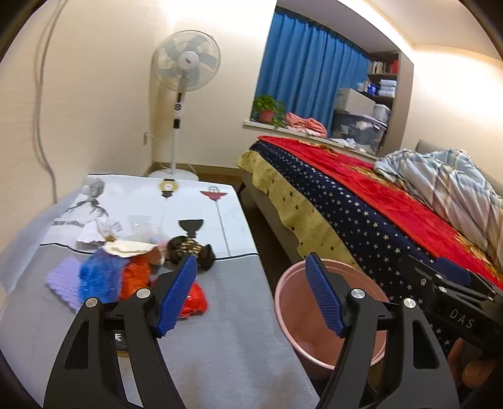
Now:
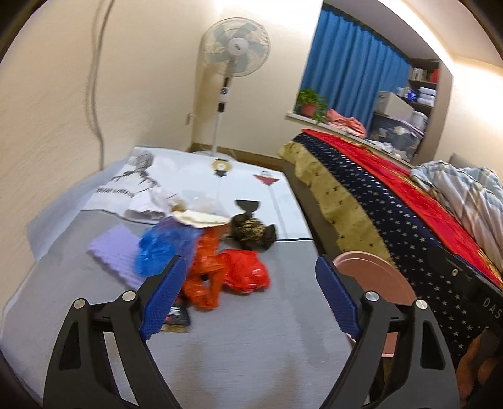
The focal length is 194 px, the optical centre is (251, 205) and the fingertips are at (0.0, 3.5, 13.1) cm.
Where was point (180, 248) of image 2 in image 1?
[108, 279]
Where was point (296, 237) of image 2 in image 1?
[240, 253]
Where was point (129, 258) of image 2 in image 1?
[76, 289]
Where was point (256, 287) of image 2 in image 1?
[191, 311]
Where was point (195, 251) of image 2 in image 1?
[121, 280]
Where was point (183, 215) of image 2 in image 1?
[112, 245]
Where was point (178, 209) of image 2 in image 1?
[109, 239]
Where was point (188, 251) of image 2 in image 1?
[115, 281]
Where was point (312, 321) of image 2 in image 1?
[255, 343]
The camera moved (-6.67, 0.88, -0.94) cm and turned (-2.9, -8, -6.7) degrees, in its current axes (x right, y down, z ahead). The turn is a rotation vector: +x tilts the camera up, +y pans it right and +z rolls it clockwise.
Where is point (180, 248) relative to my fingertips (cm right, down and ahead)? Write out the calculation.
Match in image 1: (108, 279)
Lens distortion: too large to triangulate
Depth by eye ≈ 20.0 cm
Right of the camera ≈ -7.9 cm
Down from the camera ≈ 4.7 cm
Offset = (right, down, depth) - fingertips = (-7.9, 4.7, 20.0) - (0.0, 3.5, 13.1) = (-7.9, 1.2, 6.9) cm
If I closed now, would that point be between the fingertips? no
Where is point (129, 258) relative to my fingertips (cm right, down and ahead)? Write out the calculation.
Match in image 1: (76, 289)
Lens distortion: too large to triangulate
Depth by eye ≈ 21.4 cm
Right of the camera ≈ -16.3 cm
Down from the camera ≈ 7.1 cm
Offset = (right, down, depth) - fingertips = (-16.3, 7.1, 21.4) - (0.0, 3.5, 13.1) = (-16.3, 3.6, 8.3) cm
If I closed now, would that point be between the fingertips? no
